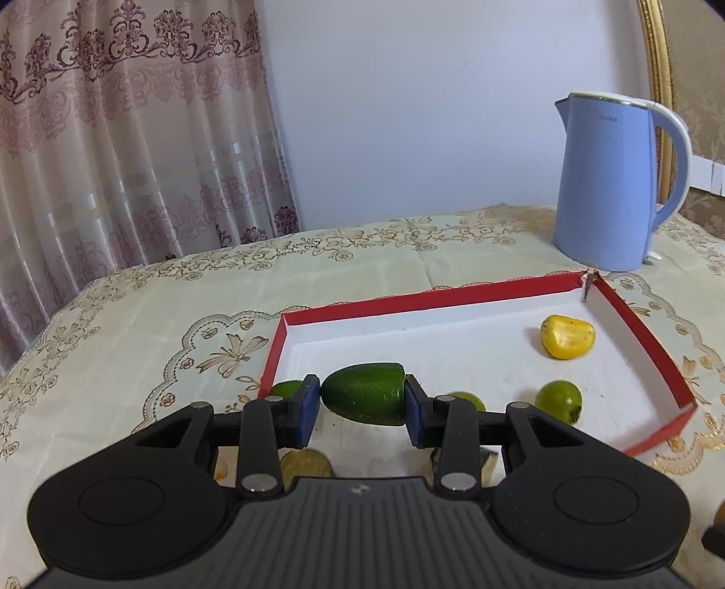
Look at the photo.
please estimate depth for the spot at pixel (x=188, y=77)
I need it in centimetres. About 78.8 cm.
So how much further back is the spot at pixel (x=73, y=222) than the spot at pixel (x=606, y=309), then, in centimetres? 33.8 cm more distance.
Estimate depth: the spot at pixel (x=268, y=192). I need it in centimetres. 122.2 cm from the camera.
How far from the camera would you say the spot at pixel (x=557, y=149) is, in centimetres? It's 93.3 cm away.
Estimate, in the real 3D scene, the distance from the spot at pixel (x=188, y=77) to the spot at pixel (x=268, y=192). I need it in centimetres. I'd say 55.0 cm.
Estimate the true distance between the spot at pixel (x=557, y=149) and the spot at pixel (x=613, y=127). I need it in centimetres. Roughly 81.6 cm.
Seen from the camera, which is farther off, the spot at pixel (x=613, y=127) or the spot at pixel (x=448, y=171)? The spot at pixel (x=448, y=171) is the more distant one.
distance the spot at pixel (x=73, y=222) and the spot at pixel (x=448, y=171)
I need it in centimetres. 114.3 cm or so.
